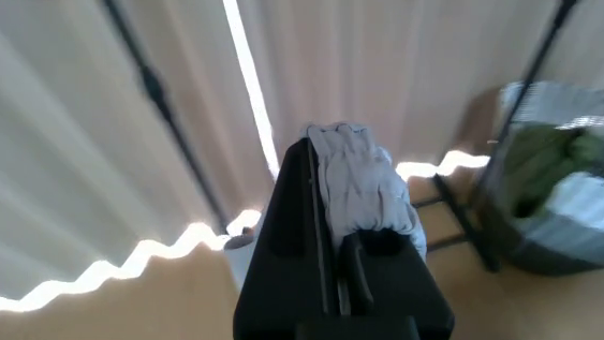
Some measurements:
I want to know how far point x=27, y=92 is from point x=397, y=84. I need it in inches.
I get 31.7 in.

I want to know how far point x=456, y=297 is from point x=485, y=206. I need it in inches.
I get 11.7 in.

I want to know how far point x=590, y=39 is from point x=564, y=305. I need it in inches.
I get 30.4 in.

Depth of point x=456, y=297 from the viewer, in inches?
Estimated at 41.8 in.

Tell me how far into the scene point x=485, y=206 sits, measured from the camera. I need it in inches.
Roughly 43.8 in.

Point x=487, y=111 or point x=397, y=84, farther from camera?
The farther one is point x=487, y=111.

Would you say point x=27, y=92 is behind point x=564, y=305, depth-wise, from the camera's view?
No.

the camera and point x=590, y=39 more than 90 in apart?
No.

